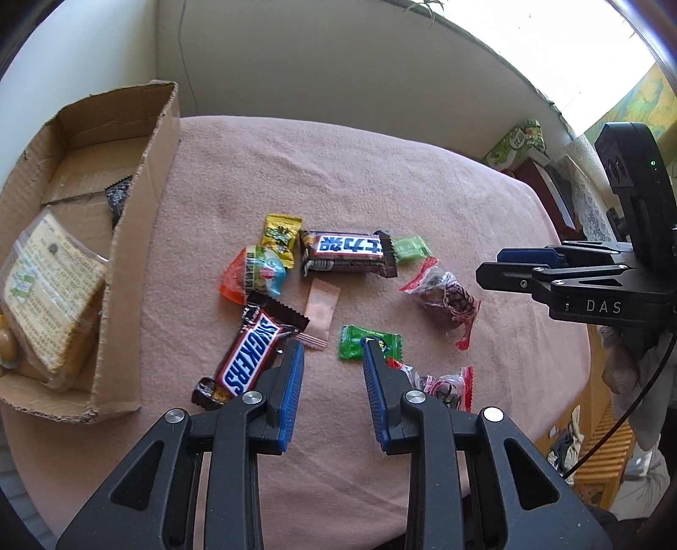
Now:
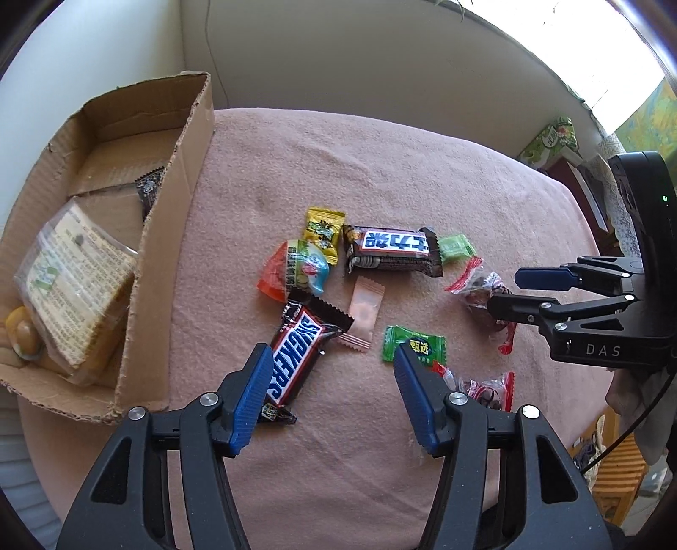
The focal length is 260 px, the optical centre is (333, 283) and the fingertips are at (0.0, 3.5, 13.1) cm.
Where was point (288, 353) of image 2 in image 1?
[248, 352]
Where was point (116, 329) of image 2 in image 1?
[90, 334]
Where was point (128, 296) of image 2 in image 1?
[100, 302]
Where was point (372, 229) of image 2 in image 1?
[327, 234]
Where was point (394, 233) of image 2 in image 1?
[348, 237]
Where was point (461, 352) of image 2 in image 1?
[417, 348]
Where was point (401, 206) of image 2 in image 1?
[358, 210]
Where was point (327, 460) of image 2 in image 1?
[291, 454]
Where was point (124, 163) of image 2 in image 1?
[95, 171]
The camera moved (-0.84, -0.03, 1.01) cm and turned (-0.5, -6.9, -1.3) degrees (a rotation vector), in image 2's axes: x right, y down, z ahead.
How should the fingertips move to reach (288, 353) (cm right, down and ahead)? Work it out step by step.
In image 1: (248, 352)
Lens distortion: small
Corrected for the turn = (248, 352) rotated by (0.5, 6.9, 1.3) degrees = (280, 346)
Parallax in x = 280 - 288 = -8 px, too small to triangulate
Depth ≈ 13.6 cm
Right of the camera = (x - centre x) × depth / focal length = (288 - 333) × 13.6 / 260 = -2.4 cm
Down from the camera = (y - centre y) × depth / focal length = (353 - 283) × 13.6 / 260 = 3.7 cm
From the fingertips = (right, down, depth) - fingertips = (-2.4, 3.7, 13.6) - (0.0, 3.5, 13.1) = (-2.4, 0.2, 0.5) cm
Would closing now pinch that exact spot? maybe
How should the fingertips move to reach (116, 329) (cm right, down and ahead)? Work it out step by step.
In image 1: (90, 334)
Lens distortion: too large to triangulate
Depth ≈ 11.4 cm
Right of the camera ≈ -13.0 cm
Down from the camera ≈ 2.7 cm
From the fingertips = (right, down, depth) - fingertips = (-13.0, 2.7, 11.4) - (0.0, 3.5, 13.1) = (-13.0, -0.8, -1.7) cm
Would closing now pinch that exact spot? no
